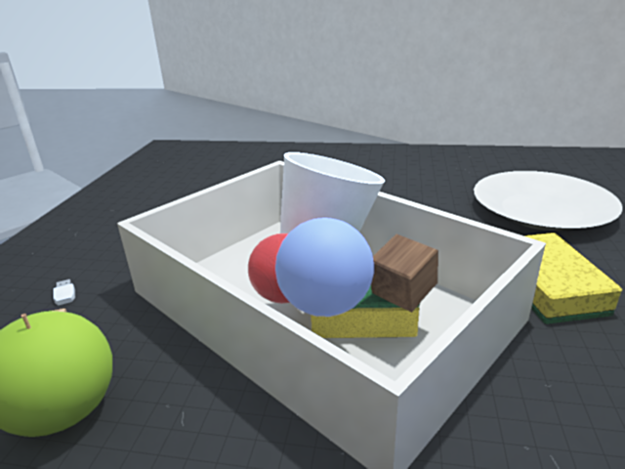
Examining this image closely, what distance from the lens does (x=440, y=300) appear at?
0.426m

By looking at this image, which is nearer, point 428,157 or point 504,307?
point 504,307

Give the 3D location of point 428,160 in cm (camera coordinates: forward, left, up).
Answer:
(74.2, -18.1, 11.5)

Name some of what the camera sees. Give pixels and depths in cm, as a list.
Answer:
- ball (324,267): 29.8 cm
- plug (63,292): 45.2 cm
- block (404,272): 33.8 cm
- sponge (570,285): 39.5 cm

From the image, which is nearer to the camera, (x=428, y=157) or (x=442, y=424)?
(x=442, y=424)

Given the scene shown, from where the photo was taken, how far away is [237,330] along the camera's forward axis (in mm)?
340

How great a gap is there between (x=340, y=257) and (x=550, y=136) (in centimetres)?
263.4

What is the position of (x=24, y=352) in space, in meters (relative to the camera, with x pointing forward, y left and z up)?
(0.286, 0.174, -0.071)

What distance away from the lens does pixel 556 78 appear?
2423 mm

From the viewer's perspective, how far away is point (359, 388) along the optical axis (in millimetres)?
262

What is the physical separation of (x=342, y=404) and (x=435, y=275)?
132 millimetres

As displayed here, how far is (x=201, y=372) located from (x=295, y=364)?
0.326ft

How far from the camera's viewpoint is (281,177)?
548mm

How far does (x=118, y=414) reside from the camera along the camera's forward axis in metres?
0.331

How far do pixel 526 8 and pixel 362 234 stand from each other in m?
2.446

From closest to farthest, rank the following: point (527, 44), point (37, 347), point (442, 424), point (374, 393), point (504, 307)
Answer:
1. point (374, 393)
2. point (37, 347)
3. point (442, 424)
4. point (504, 307)
5. point (527, 44)

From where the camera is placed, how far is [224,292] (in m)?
0.332

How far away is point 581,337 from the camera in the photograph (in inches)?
15.02
